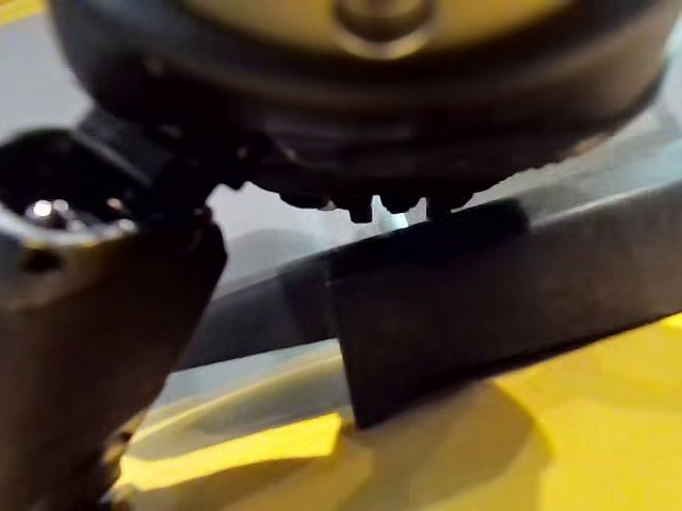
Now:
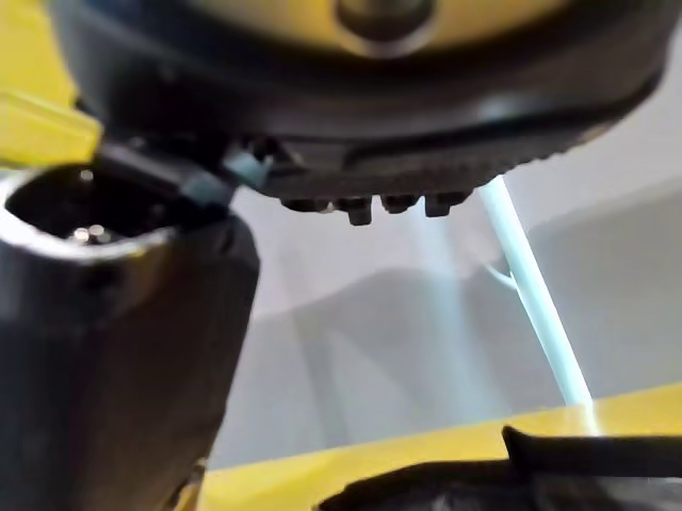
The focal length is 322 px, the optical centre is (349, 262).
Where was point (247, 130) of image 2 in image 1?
on the gripper
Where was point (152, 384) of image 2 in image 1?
on the gripper
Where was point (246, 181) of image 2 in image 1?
on the gripper
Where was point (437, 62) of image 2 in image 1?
on the gripper
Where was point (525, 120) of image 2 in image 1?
on the gripper
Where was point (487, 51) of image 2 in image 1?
on the gripper
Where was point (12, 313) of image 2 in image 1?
out of view
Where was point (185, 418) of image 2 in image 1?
on the gripper
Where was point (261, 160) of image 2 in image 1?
on the gripper
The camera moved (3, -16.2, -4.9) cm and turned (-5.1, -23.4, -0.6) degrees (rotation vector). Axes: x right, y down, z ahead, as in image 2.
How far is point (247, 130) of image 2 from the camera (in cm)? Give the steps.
In image 1: it moves with the camera, so can't triangulate
Depth by eye ≈ 5.4 cm
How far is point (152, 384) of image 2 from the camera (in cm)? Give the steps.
In image 1: it moves with the camera, so can't triangulate
Depth by eye ≈ 6.0 cm
